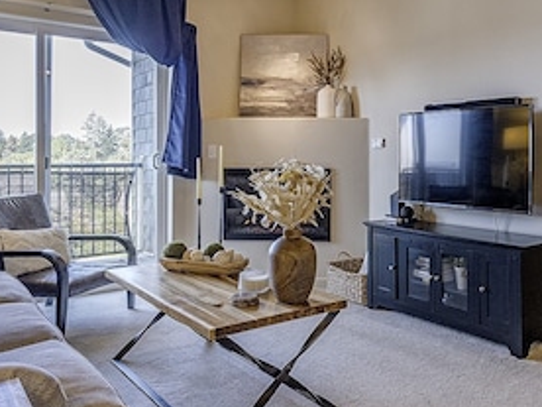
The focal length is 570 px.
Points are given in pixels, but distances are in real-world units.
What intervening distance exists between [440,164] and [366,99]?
123cm

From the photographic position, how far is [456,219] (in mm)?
3838

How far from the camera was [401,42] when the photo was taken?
13.8 feet

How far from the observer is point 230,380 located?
2980 millimetres

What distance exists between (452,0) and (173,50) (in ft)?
7.31

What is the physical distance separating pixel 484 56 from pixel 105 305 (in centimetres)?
322

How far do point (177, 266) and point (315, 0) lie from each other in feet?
10.2

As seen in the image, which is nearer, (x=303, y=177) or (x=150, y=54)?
(x=303, y=177)

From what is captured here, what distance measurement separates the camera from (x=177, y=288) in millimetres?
2864

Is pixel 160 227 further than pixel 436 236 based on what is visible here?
Yes

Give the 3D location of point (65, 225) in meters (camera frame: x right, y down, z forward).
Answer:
(-1.60, 0.15, 5.01)

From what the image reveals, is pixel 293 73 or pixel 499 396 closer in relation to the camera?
pixel 499 396

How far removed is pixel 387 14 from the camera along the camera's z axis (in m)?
4.34

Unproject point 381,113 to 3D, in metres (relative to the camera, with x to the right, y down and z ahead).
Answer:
(0.91, -0.74, 4.49)

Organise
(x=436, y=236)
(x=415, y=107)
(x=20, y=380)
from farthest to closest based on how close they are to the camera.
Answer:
(x=415, y=107) > (x=436, y=236) > (x=20, y=380)

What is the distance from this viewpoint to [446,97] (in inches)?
151

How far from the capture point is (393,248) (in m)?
3.84

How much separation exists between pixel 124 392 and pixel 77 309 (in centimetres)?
165

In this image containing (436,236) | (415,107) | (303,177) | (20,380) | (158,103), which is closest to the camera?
(20,380)

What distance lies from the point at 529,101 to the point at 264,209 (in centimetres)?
188

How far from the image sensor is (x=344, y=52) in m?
4.85

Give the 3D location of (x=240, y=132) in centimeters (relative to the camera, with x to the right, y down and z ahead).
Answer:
(-23, -61, 490)

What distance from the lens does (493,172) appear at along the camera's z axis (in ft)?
10.8
